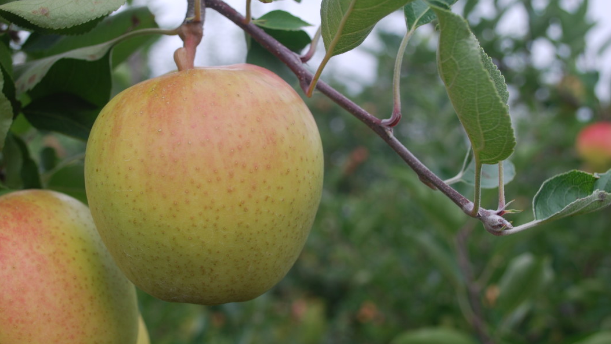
(1) I'm wondering how far the yellow-green apple at (206, 181) is from the green leaf at (473, 91). Answer in mm. Format: JSON
Solution: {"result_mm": 91}
(2) How wide is the yellow-green apple at (206, 181) from the gripper's point of view? Answer in mm. Format: JSON
Solution: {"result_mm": 83}
(3) What's the depth of the green leaf at (473, 91) in this frame? Answer in mm. Format: JSON
Solution: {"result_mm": 254}
(4) Compute the depth of the yellow-green apple at (206, 181) in camera coordinates. Answer in mm. Format: JSON
Solution: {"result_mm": 270}
